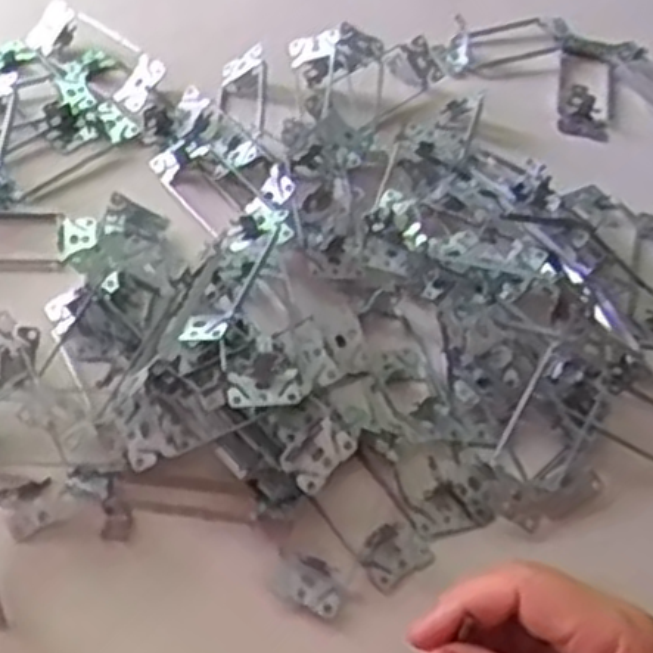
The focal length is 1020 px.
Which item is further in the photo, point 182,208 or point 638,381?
point 182,208

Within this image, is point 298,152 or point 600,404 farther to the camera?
point 298,152

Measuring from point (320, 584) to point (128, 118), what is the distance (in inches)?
12.27

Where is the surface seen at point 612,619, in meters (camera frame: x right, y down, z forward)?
(0.108, 0.111, 0.395)

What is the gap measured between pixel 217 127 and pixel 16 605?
299 mm

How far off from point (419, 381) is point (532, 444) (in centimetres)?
6.6

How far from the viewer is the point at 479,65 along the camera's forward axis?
676 mm

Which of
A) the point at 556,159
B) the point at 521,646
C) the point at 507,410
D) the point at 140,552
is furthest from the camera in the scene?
the point at 556,159

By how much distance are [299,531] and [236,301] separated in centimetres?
11.9

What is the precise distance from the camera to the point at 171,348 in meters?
0.498

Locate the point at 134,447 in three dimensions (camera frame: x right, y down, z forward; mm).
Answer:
(-88, 56, 474)

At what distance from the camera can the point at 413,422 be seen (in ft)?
1.683

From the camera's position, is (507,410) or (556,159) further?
(556,159)

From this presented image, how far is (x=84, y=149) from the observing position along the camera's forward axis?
1.993 ft

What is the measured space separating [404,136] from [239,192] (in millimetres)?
103

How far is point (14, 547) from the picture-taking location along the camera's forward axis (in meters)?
0.462

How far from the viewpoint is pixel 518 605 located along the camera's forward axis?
0.400 metres

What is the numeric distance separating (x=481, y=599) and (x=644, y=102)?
0.389 m

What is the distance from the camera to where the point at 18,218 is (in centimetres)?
57.1

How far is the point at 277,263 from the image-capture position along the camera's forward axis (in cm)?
56.1

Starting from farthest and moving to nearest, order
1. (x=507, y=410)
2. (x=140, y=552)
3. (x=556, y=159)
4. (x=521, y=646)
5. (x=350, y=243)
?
(x=556, y=159) → (x=350, y=243) → (x=507, y=410) → (x=140, y=552) → (x=521, y=646)

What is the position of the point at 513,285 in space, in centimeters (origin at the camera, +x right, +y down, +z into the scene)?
(10.0, -2.2, 54.5)

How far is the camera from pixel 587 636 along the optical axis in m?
0.393
